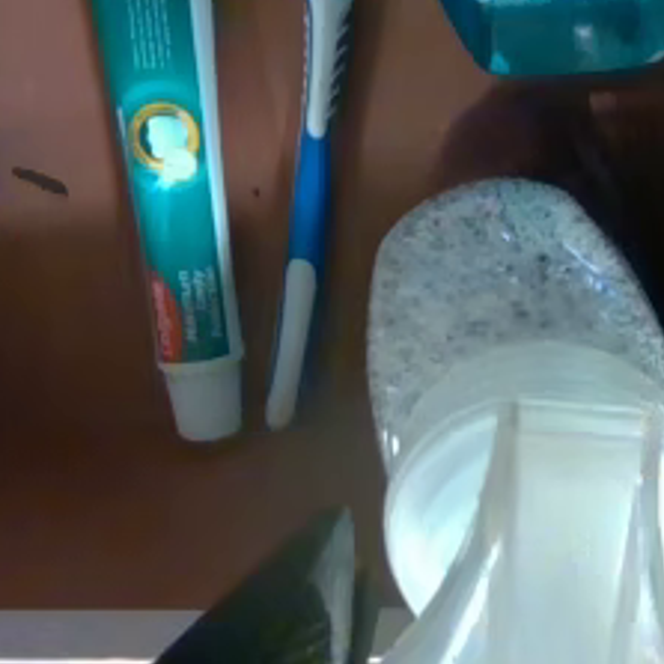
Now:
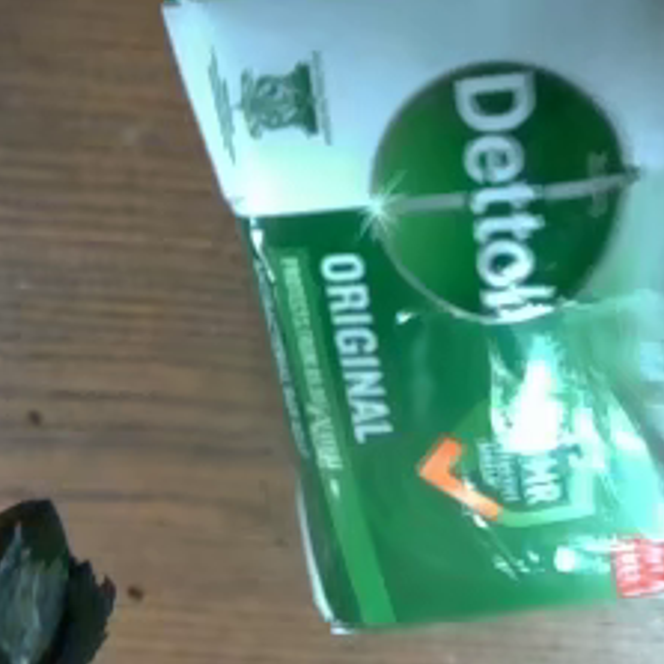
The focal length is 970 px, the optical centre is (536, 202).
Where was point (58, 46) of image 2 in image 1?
out of view
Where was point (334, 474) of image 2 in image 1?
out of view
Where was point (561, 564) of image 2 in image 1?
out of view
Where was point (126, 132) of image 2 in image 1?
out of view
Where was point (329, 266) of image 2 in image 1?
out of view
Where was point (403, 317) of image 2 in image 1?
out of view
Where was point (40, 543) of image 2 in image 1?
on the gripper
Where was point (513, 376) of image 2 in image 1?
out of view
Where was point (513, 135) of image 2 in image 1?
out of view
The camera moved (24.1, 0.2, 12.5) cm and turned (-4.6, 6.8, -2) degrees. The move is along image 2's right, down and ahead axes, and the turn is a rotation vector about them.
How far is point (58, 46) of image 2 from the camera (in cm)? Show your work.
In image 1: out of view, so can't triangulate
Depth: about 12.6 cm
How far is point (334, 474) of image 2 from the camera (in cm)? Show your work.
In image 1: out of view, so can't triangulate
Depth: about 11.5 cm
